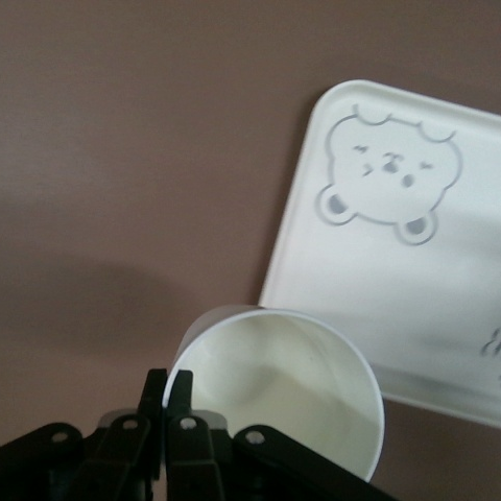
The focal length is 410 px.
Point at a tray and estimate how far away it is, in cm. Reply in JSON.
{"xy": [401, 245], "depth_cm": 30.7}
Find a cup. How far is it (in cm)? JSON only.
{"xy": [278, 370], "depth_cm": 21.1}
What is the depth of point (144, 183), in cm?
30.9
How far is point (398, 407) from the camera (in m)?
0.319
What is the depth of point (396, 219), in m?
0.305
